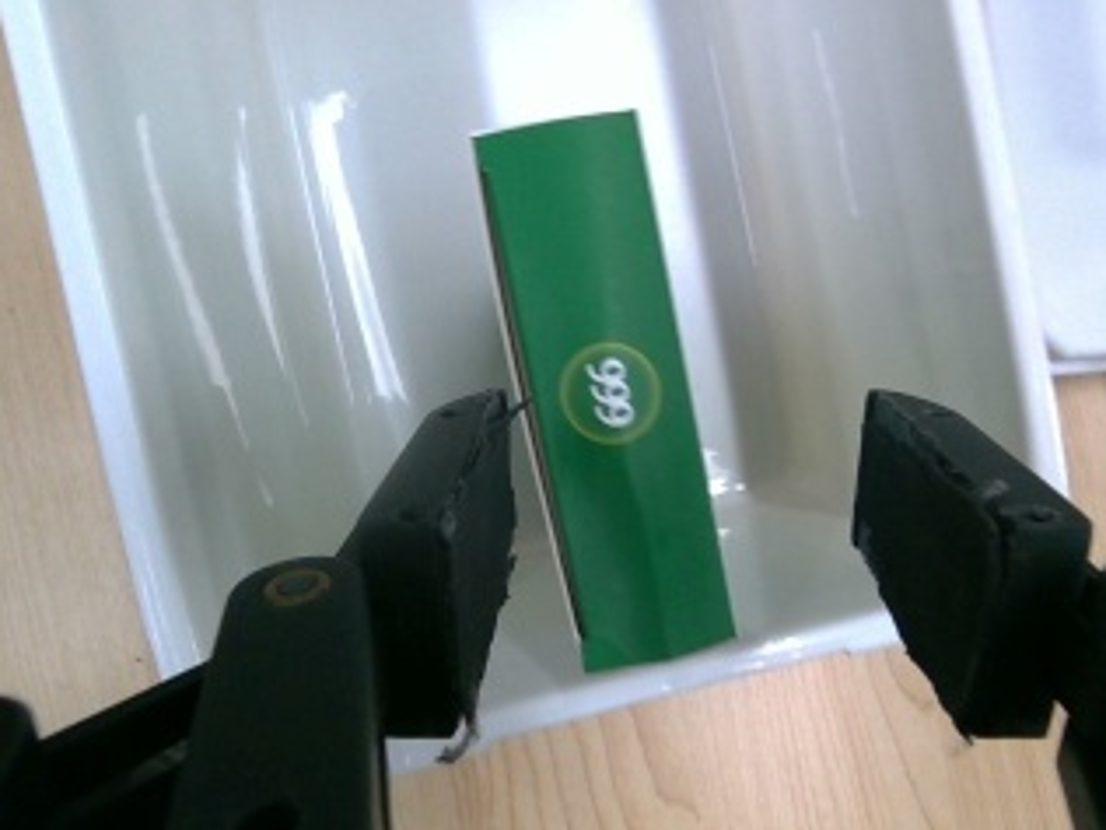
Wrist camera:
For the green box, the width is 2.5 centimetres.
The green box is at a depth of 12.3 centimetres.
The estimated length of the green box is 8.9 centimetres.
